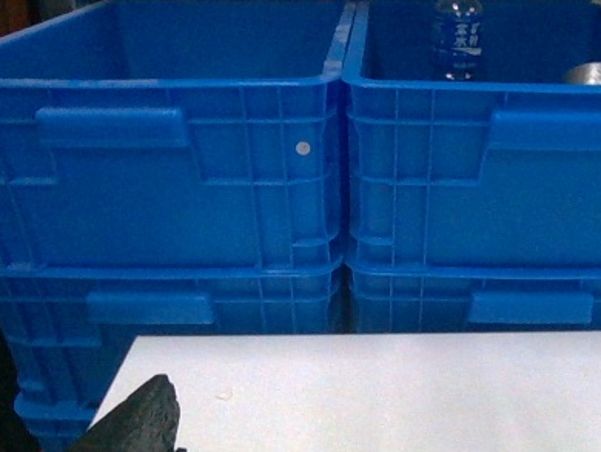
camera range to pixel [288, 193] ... 48.2 cm
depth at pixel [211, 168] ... 47.5 cm
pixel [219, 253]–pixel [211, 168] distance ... 7.4 cm
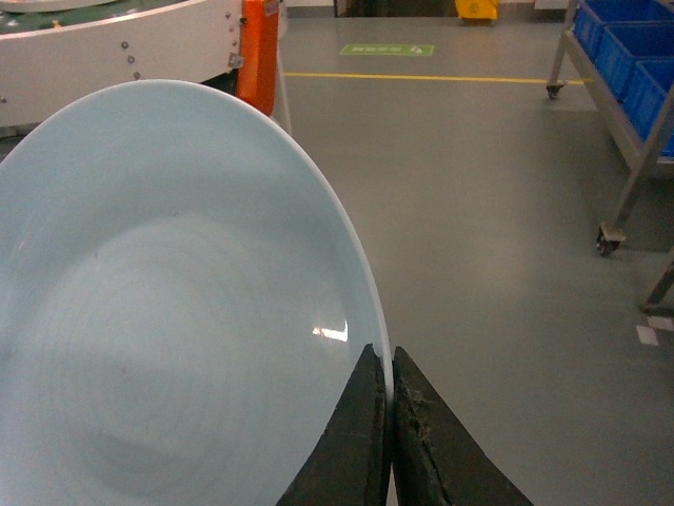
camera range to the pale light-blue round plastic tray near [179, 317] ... 13.3 cm
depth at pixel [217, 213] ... 13.3 cm
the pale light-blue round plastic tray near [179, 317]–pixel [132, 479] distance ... 5.1 cm
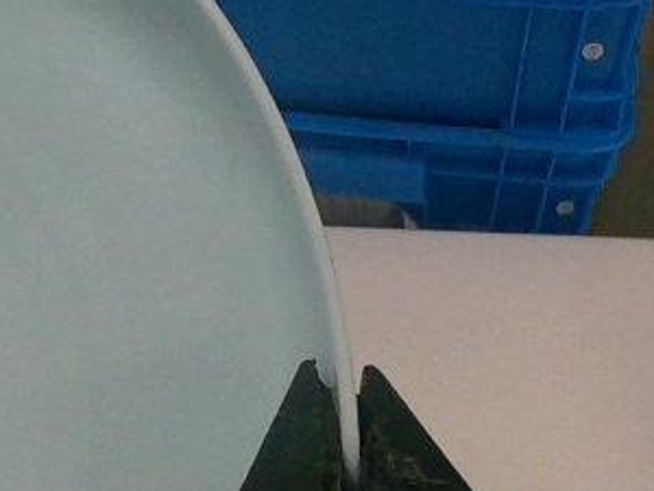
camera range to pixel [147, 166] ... 11.4 cm
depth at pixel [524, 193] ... 51.1 cm
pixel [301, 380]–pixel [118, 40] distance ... 5.4 cm
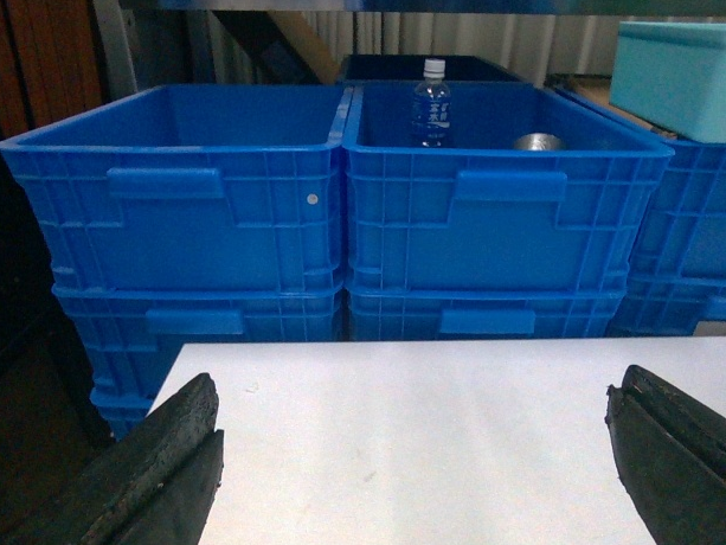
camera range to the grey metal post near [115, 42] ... 71.5 cm
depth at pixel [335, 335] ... 54.7 cm
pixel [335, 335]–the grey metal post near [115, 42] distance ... 55.1 cm
